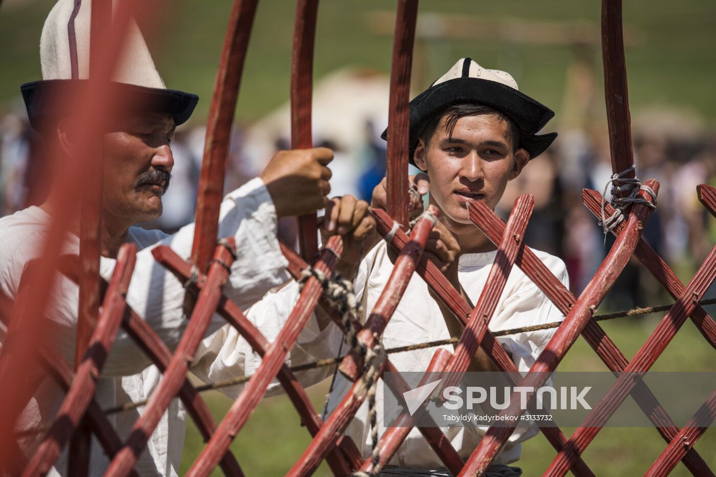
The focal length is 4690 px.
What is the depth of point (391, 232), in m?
7.025
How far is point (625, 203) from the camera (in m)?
7.166
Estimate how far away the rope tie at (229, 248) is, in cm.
688.9
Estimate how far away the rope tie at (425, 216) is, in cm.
703.9
